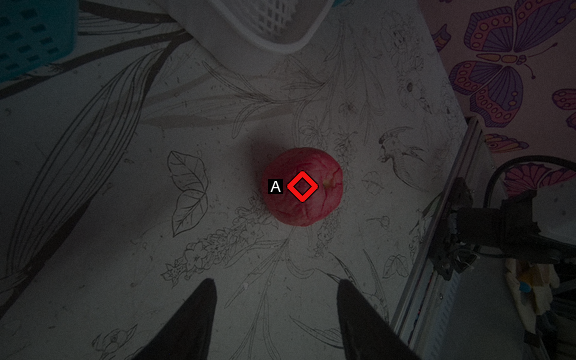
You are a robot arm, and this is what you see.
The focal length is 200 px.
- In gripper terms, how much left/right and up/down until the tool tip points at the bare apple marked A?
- right by 0.018 m, then up by 0.010 m
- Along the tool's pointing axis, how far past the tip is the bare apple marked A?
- roughly 0.076 m
